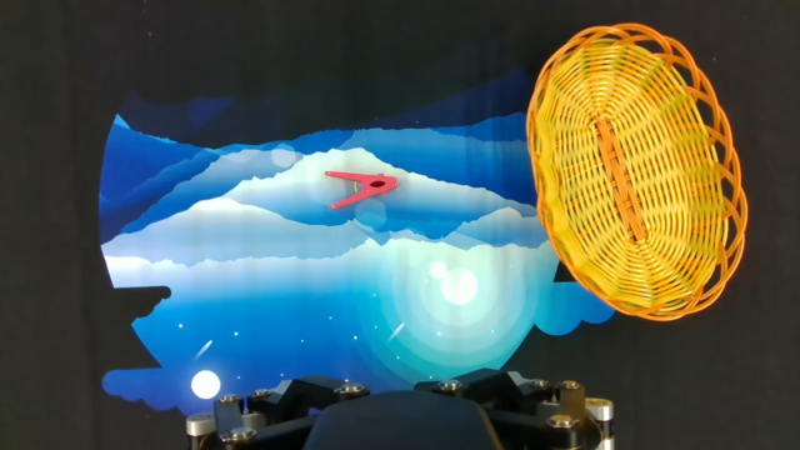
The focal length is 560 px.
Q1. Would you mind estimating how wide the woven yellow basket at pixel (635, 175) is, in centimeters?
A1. approximately 14.8 cm

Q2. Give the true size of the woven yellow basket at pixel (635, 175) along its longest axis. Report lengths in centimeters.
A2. approximately 21.4 cm

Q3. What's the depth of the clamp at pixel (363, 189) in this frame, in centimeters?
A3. approximately 44.1 cm

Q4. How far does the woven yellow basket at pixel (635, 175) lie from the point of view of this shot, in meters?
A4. approximately 0.439 m

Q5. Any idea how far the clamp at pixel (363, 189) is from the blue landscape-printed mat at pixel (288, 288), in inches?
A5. approximately 3.9 in

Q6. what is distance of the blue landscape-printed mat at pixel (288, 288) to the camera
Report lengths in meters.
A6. approximately 0.447 m

